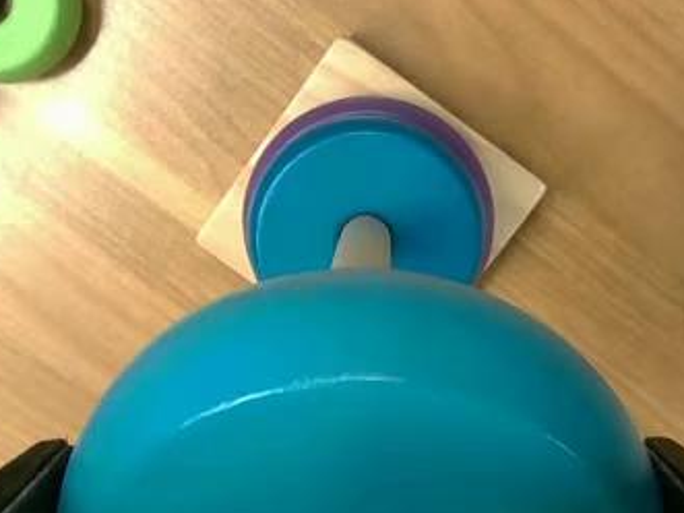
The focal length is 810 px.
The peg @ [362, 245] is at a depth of 196 mm.
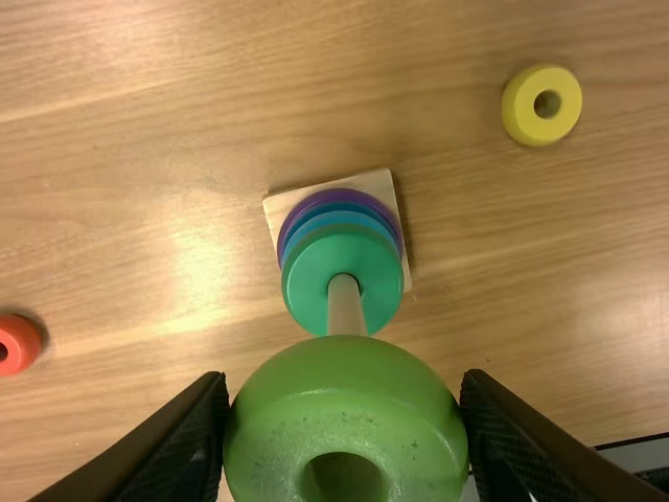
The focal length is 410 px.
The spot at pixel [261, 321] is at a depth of 302 mm.
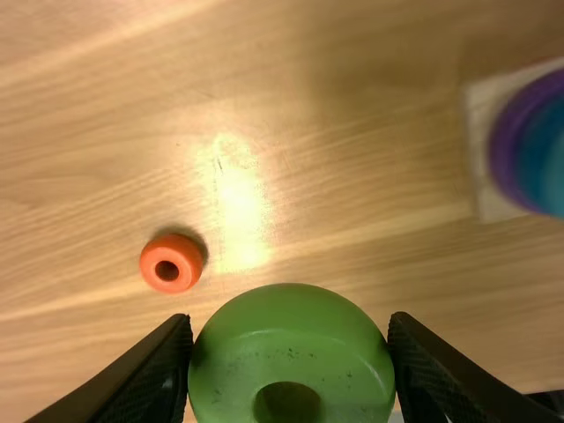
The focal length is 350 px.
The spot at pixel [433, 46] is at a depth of 190 mm.
